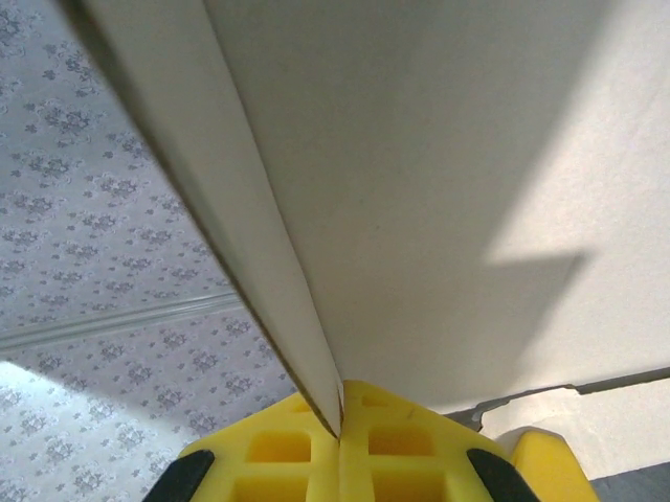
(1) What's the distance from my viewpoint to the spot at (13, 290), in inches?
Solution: 29in.
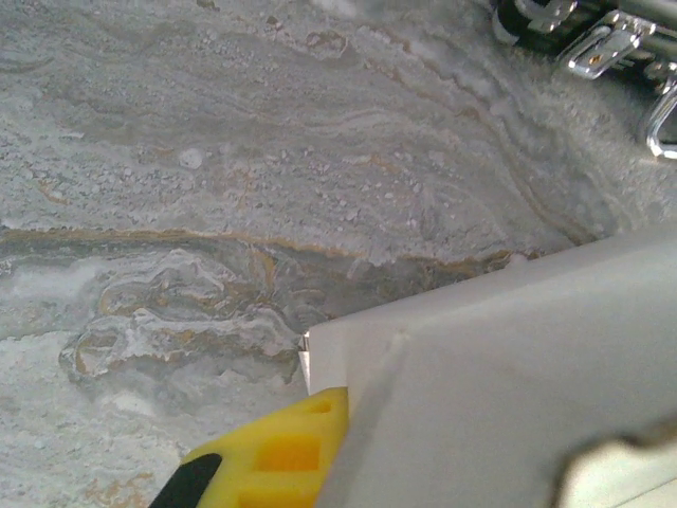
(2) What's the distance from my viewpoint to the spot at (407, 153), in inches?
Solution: 9in.
